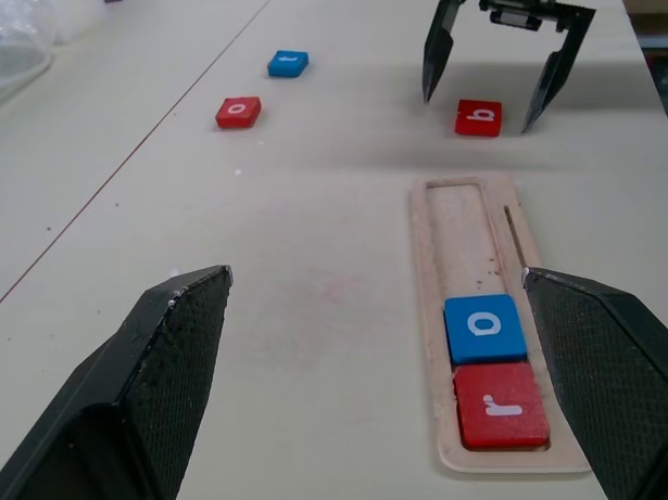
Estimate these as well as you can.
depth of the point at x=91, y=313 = 220 mm
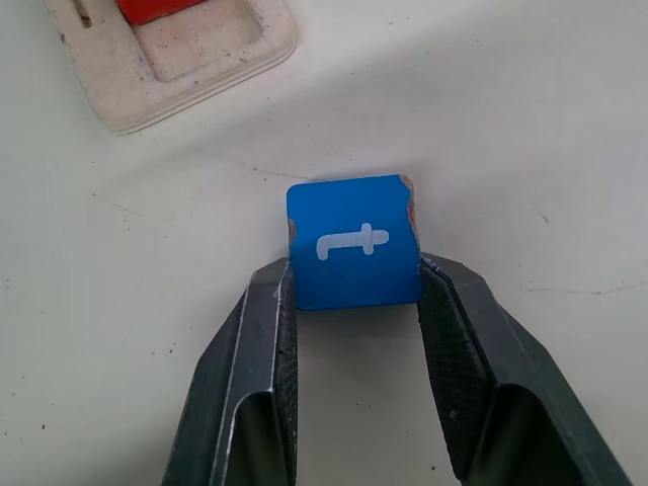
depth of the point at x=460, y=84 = 118 mm
